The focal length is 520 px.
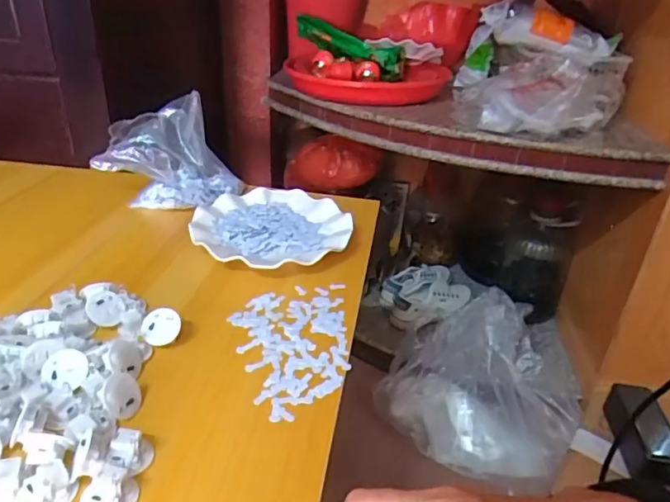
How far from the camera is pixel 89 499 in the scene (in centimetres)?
31.0

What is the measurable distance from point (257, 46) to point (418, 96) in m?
0.381

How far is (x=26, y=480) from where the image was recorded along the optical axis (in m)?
0.317

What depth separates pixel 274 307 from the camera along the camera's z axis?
0.501 m

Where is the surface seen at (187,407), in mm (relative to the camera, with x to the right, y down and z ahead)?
(-110, 117, 390)

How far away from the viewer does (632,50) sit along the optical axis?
3.181 ft

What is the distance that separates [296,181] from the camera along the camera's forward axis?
1194mm

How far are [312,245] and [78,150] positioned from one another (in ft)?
1.457

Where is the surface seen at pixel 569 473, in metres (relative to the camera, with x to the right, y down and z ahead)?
(0.305, 0.290, 0.682)

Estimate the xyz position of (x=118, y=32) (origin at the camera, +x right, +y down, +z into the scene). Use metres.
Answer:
(-0.413, -0.417, 0.994)

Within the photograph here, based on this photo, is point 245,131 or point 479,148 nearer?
point 479,148

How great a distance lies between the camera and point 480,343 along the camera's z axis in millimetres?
1026

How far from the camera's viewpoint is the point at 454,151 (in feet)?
3.009

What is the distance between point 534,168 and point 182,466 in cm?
75.5

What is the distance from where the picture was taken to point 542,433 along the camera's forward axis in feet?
3.319

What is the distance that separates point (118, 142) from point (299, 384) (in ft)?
1.418

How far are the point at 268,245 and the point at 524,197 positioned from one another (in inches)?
32.56

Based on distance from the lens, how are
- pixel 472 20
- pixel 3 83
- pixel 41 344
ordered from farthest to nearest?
pixel 472 20
pixel 3 83
pixel 41 344

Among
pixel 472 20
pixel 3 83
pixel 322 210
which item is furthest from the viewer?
pixel 472 20

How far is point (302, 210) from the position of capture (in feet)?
2.208

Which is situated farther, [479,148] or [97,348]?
[479,148]

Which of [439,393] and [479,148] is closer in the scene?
[479,148]

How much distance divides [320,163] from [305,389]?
812 millimetres
